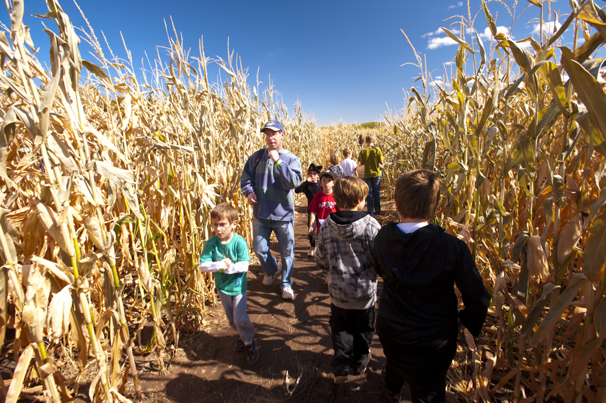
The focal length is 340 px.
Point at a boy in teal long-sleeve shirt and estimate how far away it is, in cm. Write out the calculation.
Pixel: (230, 274)
Opposite edges: (217, 205), (249, 364)
Span in the image = √((249 − 217)² + (364 − 205)²) = 162 px
True span ≈ 109.1 cm
Depth = focal length × true span / span in the image = 340 × 109.1 / 162 = 229.0 cm
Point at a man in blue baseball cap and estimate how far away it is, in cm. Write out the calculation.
Pixel: (273, 203)
Opposite edges: (269, 120), (282, 297)
Span in the image = √((282 − 269)² + (297 − 120)²) = 177 px
True span ≈ 156.0 cm
Depth = focal length × true span / span in the image = 340 × 156.0 / 177 = 299.7 cm
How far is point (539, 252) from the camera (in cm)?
144.2
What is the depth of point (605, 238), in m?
1.23
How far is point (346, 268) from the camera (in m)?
1.95
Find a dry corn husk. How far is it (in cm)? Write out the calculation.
Pixel: (59, 314)
Opposite edges: (54, 342), (66, 285)
Span in the image = √((66 − 54)² + (342 − 285)²) = 58 px
True span ≈ 24.0 cm
Depth = focal length × true span / span in the image = 340 × 24.0 / 58 = 140.7 cm
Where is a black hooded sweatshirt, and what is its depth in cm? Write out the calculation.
Pixel: (427, 284)
Opposite edges: (387, 225), (474, 335)
Span in the image = √((474 − 387)² + (335 − 225)²) = 140 px
True span ≈ 64.7 cm
Depth = focal length × true span / span in the image = 340 × 64.7 / 140 = 157.1 cm
